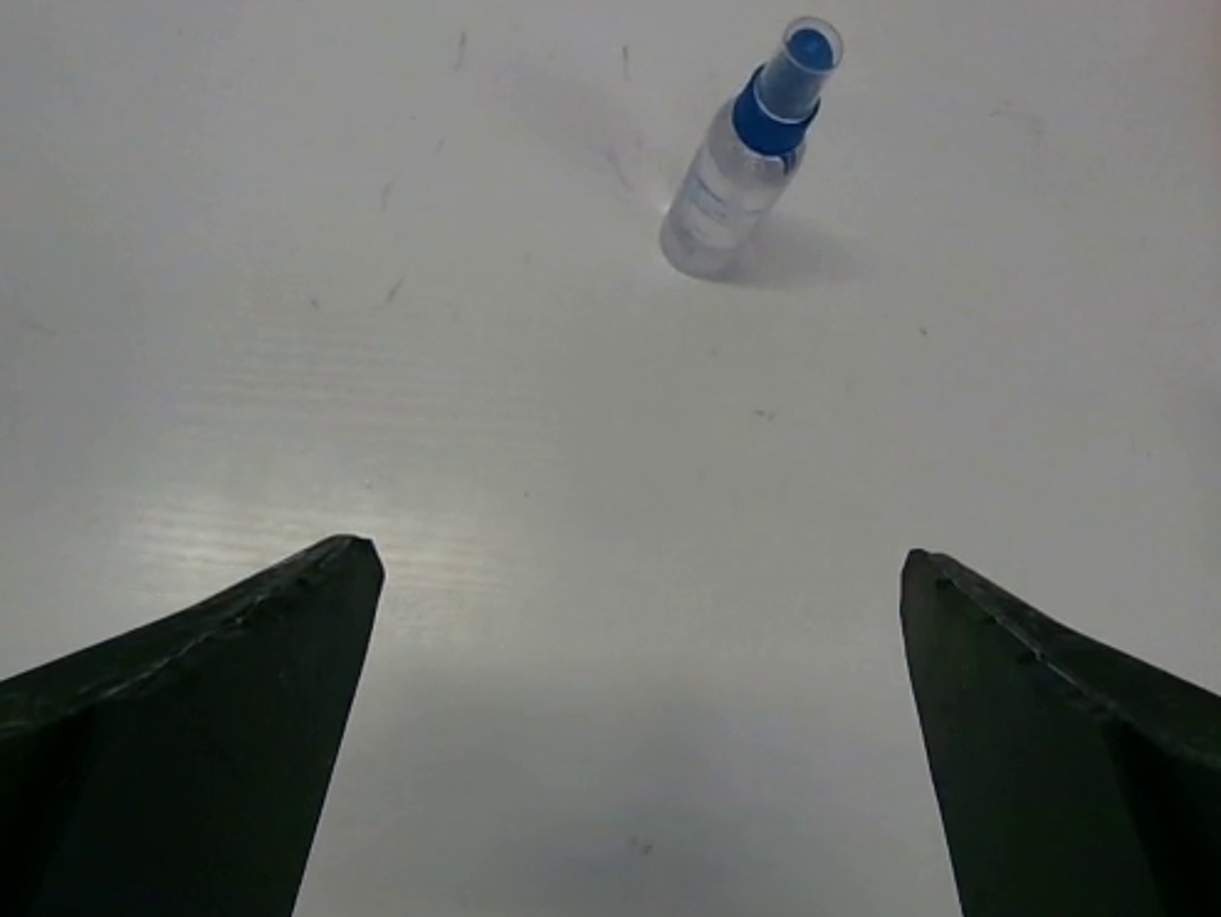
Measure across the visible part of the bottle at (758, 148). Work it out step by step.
Physical size ≈ 2.9 cm
Edges: (713, 126), (797, 168)
Size in the image = √((797 - 713)² + (168 - 126)²) = 94 px
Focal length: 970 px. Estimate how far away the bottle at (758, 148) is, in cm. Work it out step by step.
Depth = focal length · physical size / size in the image = 970 · 2.9 / 94 = 29.9 cm
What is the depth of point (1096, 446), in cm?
39.7
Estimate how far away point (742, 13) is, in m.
0.402
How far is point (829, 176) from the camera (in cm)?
39.5
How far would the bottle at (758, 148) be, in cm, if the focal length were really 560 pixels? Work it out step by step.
Depth = focal length · physical size / size in the image = 560 · 2.9 / 94 = 17.3 cm
